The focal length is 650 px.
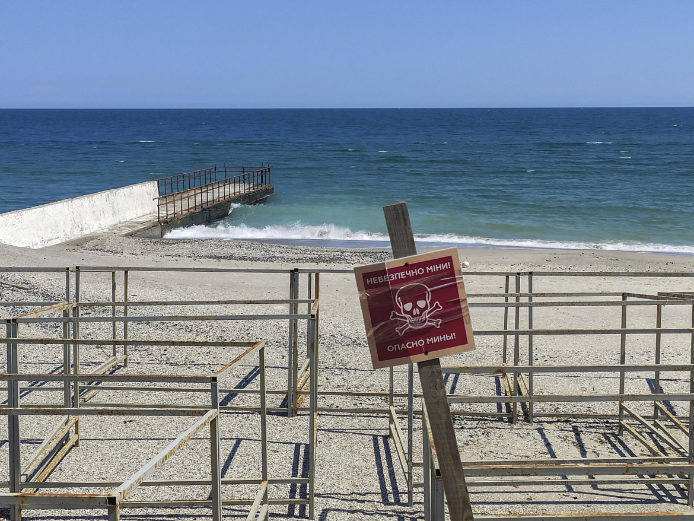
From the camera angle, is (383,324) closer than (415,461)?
Yes

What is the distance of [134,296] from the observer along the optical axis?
11.5m

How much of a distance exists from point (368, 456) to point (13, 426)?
123 inches

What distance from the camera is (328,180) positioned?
47.5 meters

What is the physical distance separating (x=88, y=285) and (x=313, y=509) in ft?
28.7

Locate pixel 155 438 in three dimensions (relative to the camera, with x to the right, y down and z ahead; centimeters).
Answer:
(-187, 173, 637)

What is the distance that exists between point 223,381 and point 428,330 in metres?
5.56

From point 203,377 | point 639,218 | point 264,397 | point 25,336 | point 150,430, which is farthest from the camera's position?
point 639,218

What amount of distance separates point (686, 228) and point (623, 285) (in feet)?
48.1

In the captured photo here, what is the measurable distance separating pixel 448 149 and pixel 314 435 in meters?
68.3

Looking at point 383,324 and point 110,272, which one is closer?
point 383,324

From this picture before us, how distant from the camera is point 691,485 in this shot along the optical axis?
521cm

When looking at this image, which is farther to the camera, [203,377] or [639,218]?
[639,218]

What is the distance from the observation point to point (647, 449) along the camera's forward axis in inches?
250

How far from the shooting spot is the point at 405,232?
2977mm

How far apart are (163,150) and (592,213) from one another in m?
55.6

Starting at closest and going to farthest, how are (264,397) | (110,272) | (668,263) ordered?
(264,397), (110,272), (668,263)

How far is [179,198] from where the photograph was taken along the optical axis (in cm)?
2762

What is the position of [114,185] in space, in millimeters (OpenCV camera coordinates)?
(-15611, -5031, 43812)

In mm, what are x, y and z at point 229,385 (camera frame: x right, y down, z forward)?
(-1425, 1512, 7910)

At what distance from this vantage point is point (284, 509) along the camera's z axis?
5.28 m

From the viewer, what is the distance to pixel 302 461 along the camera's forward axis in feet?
19.7

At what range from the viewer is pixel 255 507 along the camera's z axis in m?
4.25
